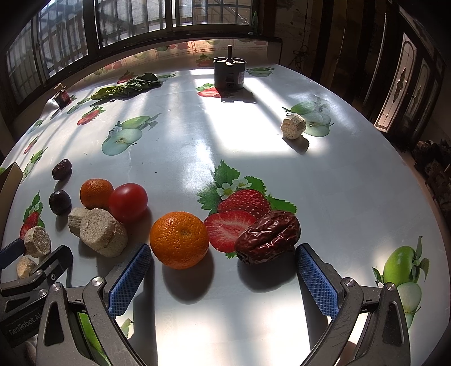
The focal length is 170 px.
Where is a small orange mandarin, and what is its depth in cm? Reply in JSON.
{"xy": [179, 236], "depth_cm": 8.9}
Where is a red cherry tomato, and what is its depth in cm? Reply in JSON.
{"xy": [127, 202], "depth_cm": 10.8}
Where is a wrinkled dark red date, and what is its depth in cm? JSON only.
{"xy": [276, 233], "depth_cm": 9.4}
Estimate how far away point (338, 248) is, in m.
0.109
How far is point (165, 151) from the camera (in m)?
0.172
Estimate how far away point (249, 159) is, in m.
0.165
